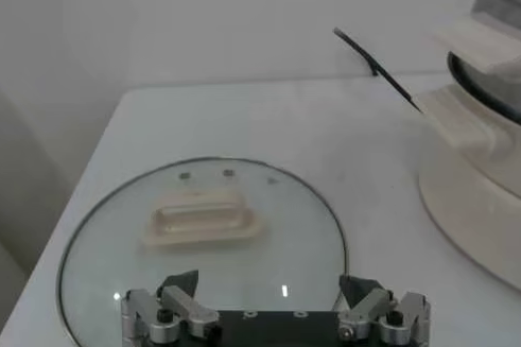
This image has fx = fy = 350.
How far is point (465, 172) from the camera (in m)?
0.313
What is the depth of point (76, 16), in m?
0.543
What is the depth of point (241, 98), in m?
0.591
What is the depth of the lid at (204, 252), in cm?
34.6
